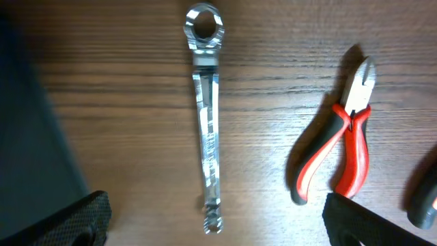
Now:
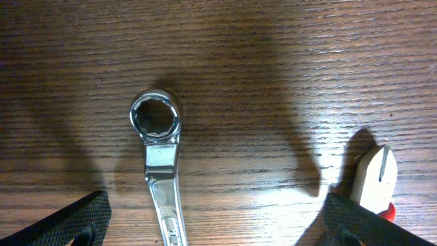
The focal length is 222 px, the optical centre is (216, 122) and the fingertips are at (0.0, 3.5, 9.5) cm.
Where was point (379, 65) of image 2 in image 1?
out of view
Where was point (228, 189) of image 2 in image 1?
[250, 93]
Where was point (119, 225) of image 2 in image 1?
[163, 123]
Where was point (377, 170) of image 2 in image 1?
[362, 76]
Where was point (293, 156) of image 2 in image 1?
[301, 67]
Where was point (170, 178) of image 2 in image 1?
[211, 74]
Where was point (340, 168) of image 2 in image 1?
[335, 78]
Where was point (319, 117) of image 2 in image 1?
[324, 35]
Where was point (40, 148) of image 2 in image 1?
[109, 54]
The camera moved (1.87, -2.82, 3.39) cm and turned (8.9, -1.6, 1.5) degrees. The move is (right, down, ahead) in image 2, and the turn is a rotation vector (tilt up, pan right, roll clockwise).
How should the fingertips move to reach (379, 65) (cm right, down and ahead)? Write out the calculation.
Same point in image 1: out of view, so can't triangulate
Estimated depth ≈ 8.3 cm
Right of the camera = (x - centre x) * depth / focal length = (379 - 216) * 8.3 / 222 = 6.1 cm
Down from the camera = (y - centre y) * depth / focal length = (65 - 122) * 8.3 / 222 = -2.1 cm
From the fingertips = (right, down, depth) - fingertips = (6.1, -2.1, 8.3) - (0.0, 3.5, 9.5) = (6.1, -5.6, -1.2) cm
Would the fingertips close on that exact spot? no
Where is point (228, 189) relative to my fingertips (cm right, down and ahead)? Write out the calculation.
Same point in image 1: (250, 93)
Lens distortion: small
Corrected for the turn = (250, 93) rotated by (-8.9, 1.6, -1.5) degrees = (256, 127)
Disparity in y = 127 - 189 = -62 px
Pixels from centre = 127 - 122 = 5 px
Depth = (focal length * move down - pixels from centre * move ahead) / disparity = (222 * (-2.82) - 5 * 3.39) / (-62) = (-626.04 - 16.95) / (-62) = -642.99 / (-62) = 10.4 cm
Right of the camera = (x - centre x) * depth / focal length = (228 - 216) * 10.4 / 222 = 0.6 cm
Down from the camera = (y - centre y) * depth / focal length = (189 - 122) * 10.4 / 222 = 3.1 cm
From the fingertips = (right, down, depth) - fingertips = (0.6, 3.1, 10.4) - (0.0, 3.5, 9.5) = (0.6, -0.4, 0.9) cm
Would the fingertips close on that exact spot? maybe
